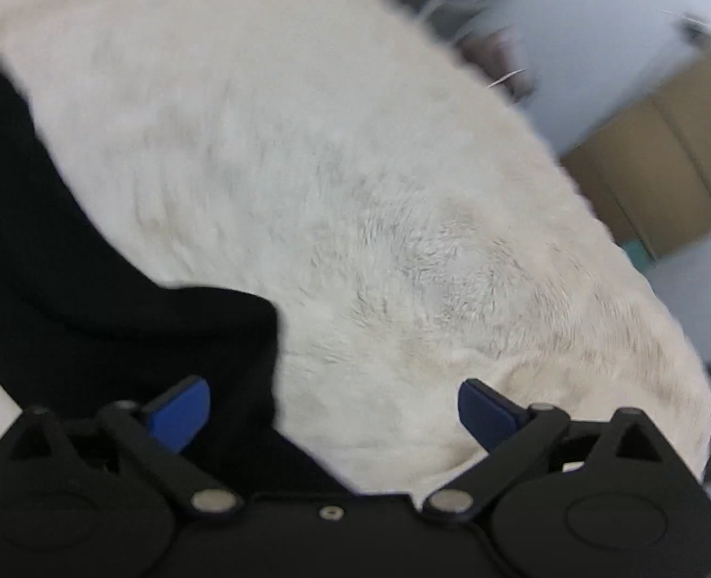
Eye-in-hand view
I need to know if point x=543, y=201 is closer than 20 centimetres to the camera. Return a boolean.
false

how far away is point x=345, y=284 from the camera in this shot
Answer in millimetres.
271

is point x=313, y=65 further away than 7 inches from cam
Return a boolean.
true

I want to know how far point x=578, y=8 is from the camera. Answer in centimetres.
87

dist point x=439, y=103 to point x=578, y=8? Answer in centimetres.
101

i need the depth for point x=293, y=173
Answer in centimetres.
27

